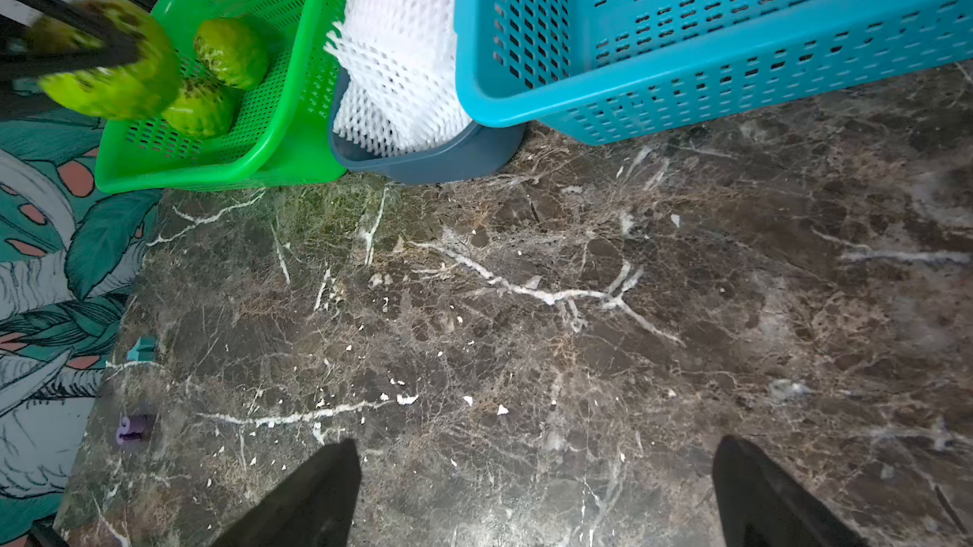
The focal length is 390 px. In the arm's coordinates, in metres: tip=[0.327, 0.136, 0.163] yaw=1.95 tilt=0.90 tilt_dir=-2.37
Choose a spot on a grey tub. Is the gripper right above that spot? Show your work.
Grey tub: at (437, 162)
Where the gripper would land: (645, 424)
Offset right in the picture ≈ -0.118 m
Offset up in the picture ≈ 0.158 m
Picture right, in the arm's axes = (cos(yaw), sin(yaw)) = (cos(1.95), sin(1.95)) = (-0.370, 0.929)
Picture up, in the arm's axes = (-sin(yaw), cos(yaw)) = (-0.929, -0.370)
Move = offset right × picture right + offset up × picture up = -0.118 × (-0.370, 0.929) + 0.158 × (-0.929, -0.370) = (-0.103, -0.168) m
Target = tip + move = (0.327, 0.136) + (-0.103, -0.168) = (0.224, -0.032) m
Distance to move = √((-0.103)² + (-0.168)²) = 0.197 m
Lined up (within 0.02 m)? 0.197 ≥ 0.02, so no
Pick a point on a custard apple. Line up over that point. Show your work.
Custard apple: at (109, 73)
Where the gripper would land: (645, 424)
Offset right in the picture ≈ -0.306 m
Offset up in the picture ≈ 0.206 m
Picture right, in the arm's axes = (cos(yaw), sin(yaw)) = (cos(1.95), sin(1.95)) = (-0.370, 0.929)
Picture up, in the arm's axes = (-sin(yaw), cos(yaw)) = (-0.929, -0.370)
Move = offset right × picture right + offset up × picture up = -0.306 × (-0.370, 0.929) + 0.206 × (-0.929, -0.370) = (-0.078, -0.360) m
Target = tip + move = (0.327, 0.136) + (-0.078, -0.360) = (0.249, -0.224) m
Distance to move = √((-0.078)² + (-0.360)²) = 0.368 m
Lined up before moving (within 0.02 m)? 0.368 ≥ 0.02, so no
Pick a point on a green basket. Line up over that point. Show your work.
Green basket: at (221, 180)
Where the gripper would land: (645, 424)
Offset right in the picture ≈ -0.304 m
Offset up in the picture ≈ 0.166 m
Picture right, in the arm's axes = (cos(yaw), sin(yaw)) = (cos(1.95), sin(1.95)) = (-0.370, 0.929)
Picture up, in the arm's axes = (-sin(yaw), cos(yaw)) = (-0.929, -0.370)
Move = offset right × picture right + offset up × picture up = -0.304 × (-0.370, 0.929) + 0.166 × (-0.929, -0.370) = (-0.042, -0.344) m
Target = tip + move = (0.327, 0.136) + (-0.042, -0.344) = (0.285, -0.208) m
Distance to move = √((-0.042)² + (-0.344)²) = 0.347 m
Lined up before moving (within 0.02 m)? 0.347 ≥ 0.02, so no
